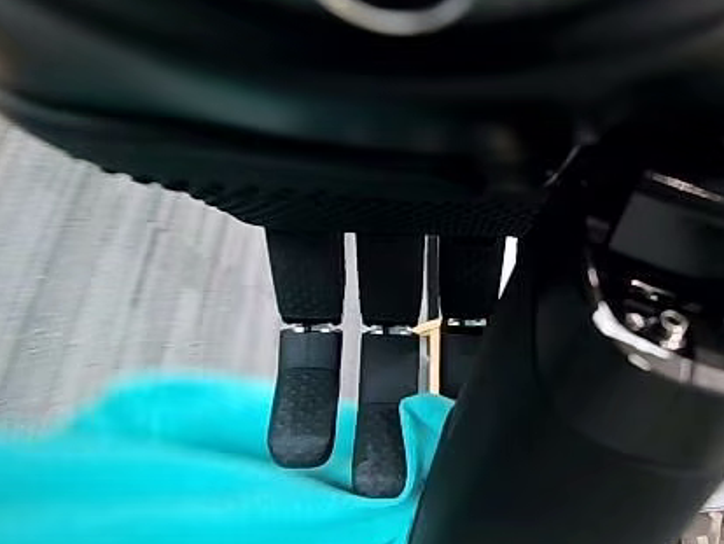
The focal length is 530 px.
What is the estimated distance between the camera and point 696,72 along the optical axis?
4.7 centimetres

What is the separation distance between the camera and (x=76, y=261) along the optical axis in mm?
854

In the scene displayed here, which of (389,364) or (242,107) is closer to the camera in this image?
(242,107)

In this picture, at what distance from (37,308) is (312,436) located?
30.34 inches

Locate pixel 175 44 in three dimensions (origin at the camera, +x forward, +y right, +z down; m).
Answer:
(0.053, -0.016, -0.020)

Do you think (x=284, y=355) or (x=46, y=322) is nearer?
(x=284, y=355)

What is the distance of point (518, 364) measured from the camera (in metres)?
0.060

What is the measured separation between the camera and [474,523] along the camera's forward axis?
0.070 m

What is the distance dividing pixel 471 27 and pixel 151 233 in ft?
3.242

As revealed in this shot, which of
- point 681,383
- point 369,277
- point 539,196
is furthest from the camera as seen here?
point 369,277

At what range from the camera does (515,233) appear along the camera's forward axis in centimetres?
11.6

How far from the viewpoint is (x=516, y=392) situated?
61 millimetres

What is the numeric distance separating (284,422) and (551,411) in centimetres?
9.8

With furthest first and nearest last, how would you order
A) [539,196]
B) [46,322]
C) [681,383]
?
1. [46,322]
2. [539,196]
3. [681,383]

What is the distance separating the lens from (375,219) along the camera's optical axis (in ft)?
0.370

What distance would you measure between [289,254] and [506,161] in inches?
3.66

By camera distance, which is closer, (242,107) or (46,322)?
(242,107)

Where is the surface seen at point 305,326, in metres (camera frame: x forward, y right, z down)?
(0.157, -0.016, 0.016)

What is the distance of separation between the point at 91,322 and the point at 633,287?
0.885 metres

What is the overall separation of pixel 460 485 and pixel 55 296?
0.856 metres

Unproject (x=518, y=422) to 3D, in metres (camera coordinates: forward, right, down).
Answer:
(0.061, 0.019, 0.018)

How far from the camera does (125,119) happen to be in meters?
0.061

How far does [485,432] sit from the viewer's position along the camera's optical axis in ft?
0.216
